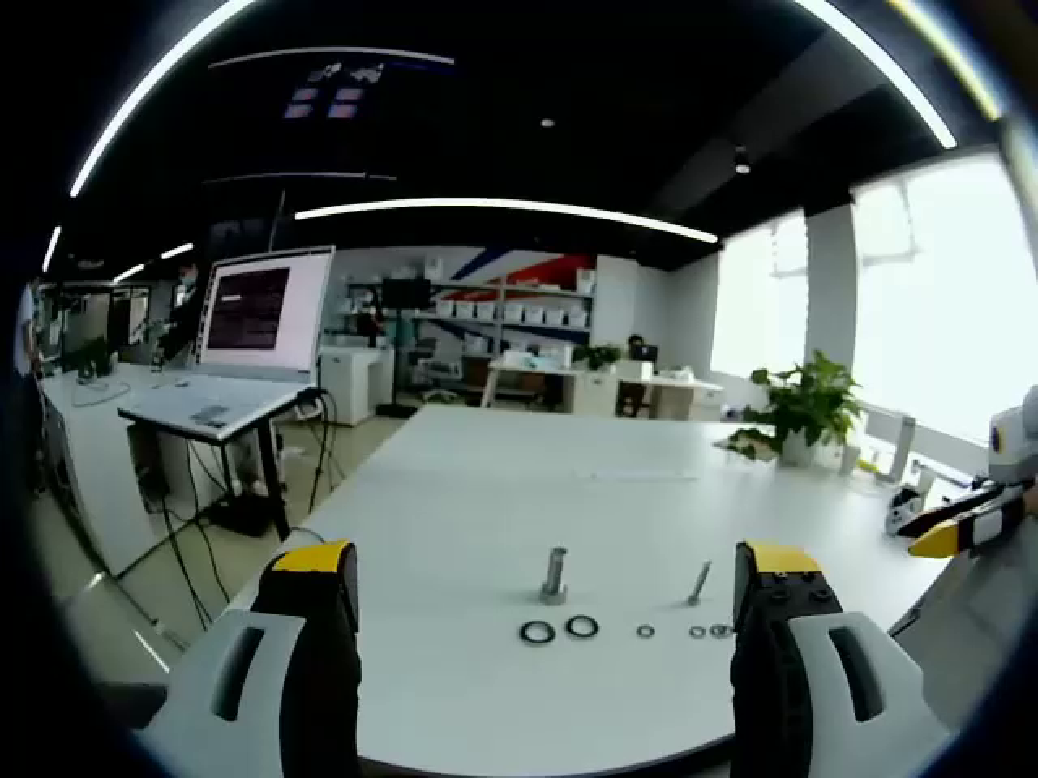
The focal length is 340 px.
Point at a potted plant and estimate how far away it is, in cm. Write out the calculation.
Position in the image: (600, 357)
Edges: (574, 359), (620, 356)
Size in pixels = sqrt((620 - 574)**2 + (359 - 356)**2) = 46 px
True size ~ 50.2 cm
Distance = focal length * true size / size in pixels = 340 * 50.2 / 46 = 371.0 cm
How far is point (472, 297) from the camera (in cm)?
556.0
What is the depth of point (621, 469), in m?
0.77
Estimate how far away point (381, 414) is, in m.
3.70
